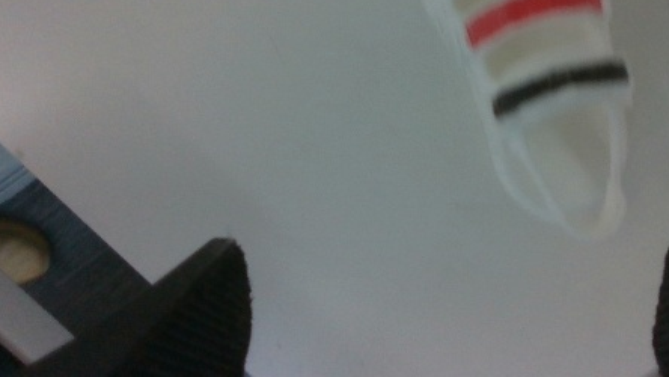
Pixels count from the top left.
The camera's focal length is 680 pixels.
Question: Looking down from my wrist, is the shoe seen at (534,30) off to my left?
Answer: No

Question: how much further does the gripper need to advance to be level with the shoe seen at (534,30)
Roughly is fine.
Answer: ~0.09 metres

